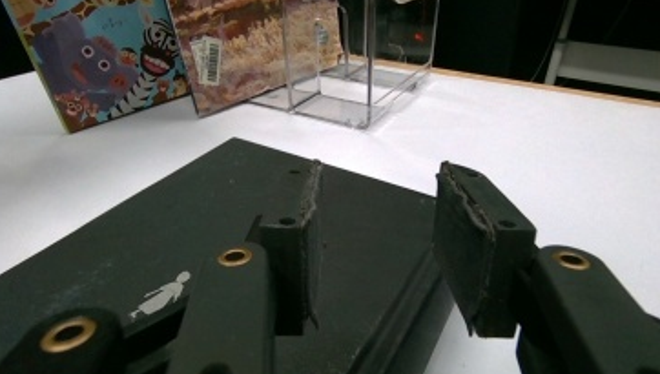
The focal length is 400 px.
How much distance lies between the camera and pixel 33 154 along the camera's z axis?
1.048 feet

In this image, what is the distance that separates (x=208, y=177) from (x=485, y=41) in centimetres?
161.7

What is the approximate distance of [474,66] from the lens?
1.635m

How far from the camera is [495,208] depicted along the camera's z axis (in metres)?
0.077

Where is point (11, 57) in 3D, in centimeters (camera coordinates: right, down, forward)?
(-59.6, -24.3, 76.4)

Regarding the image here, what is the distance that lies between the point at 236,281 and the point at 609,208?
0.249m

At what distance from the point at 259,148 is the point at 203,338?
0.186 m

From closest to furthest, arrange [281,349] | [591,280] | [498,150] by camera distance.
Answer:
[591,280]
[281,349]
[498,150]

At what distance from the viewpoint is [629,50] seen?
4.937 ft

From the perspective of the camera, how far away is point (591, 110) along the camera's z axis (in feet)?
1.148

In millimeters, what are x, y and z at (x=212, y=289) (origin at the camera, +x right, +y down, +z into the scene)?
(-18, 16, 63)

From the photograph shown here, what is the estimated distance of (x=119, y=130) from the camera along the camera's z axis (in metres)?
0.349

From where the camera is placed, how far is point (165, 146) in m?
0.321

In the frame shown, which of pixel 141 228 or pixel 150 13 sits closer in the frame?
pixel 141 228

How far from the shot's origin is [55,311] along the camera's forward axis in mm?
142

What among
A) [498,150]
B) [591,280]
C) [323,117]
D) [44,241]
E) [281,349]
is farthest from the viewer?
[323,117]

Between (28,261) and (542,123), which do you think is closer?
(28,261)

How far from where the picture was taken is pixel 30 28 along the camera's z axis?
0.996 feet

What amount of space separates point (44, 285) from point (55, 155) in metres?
0.205

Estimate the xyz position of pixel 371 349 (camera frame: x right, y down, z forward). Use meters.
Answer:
(0.013, 0.050, 0.122)

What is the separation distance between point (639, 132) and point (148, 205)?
0.364 meters

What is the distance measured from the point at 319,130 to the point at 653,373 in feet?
0.992

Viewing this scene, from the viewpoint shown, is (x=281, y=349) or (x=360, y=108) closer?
(x=281, y=349)
